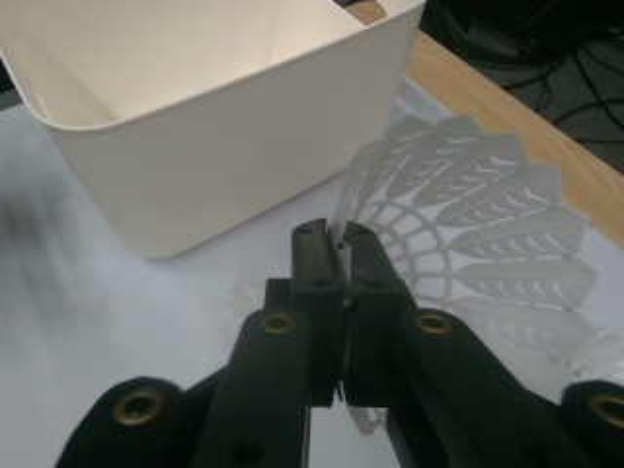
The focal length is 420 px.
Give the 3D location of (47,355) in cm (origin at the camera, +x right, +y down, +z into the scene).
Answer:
(-18.1, 8.3, 27.7)

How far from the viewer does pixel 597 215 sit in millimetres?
394

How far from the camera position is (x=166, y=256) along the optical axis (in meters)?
0.31

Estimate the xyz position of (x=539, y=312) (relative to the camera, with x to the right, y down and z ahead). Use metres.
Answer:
(0.074, 0.026, 0.143)

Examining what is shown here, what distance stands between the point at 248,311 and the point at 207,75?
0.801 feet

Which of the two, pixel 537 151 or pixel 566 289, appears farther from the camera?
pixel 537 151

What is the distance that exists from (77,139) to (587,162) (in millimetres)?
449

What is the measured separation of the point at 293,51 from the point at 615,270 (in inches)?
13.49

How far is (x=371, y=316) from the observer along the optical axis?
80 mm

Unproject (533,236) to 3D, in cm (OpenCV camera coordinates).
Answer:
(7.4, 0.1, 14.5)

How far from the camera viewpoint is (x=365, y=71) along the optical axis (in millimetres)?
276

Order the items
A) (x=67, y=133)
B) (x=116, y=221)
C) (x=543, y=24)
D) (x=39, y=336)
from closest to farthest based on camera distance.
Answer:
(x=67, y=133), (x=116, y=221), (x=39, y=336), (x=543, y=24)

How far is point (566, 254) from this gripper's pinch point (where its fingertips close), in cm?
8.1

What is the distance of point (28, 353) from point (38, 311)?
0.103ft

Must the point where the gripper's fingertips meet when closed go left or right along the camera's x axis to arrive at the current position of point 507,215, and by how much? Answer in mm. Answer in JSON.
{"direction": "right", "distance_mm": 65}

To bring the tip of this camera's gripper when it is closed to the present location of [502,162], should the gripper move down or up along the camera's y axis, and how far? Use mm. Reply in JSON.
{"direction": "up", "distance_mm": 32}

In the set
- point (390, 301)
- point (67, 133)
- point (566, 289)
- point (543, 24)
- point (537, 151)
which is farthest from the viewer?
point (543, 24)

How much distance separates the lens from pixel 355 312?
80mm

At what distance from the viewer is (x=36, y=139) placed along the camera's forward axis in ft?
1.25

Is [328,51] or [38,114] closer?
[38,114]

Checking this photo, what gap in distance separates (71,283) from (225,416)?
1.002 feet

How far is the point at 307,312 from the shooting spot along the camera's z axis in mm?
81

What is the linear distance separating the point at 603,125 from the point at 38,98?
5.173ft

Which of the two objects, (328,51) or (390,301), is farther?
(328,51)

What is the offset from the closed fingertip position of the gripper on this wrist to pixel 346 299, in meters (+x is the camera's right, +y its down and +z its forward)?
(0.004, 0.005, -0.028)

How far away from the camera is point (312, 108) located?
271mm

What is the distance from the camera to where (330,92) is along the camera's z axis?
0.888 ft
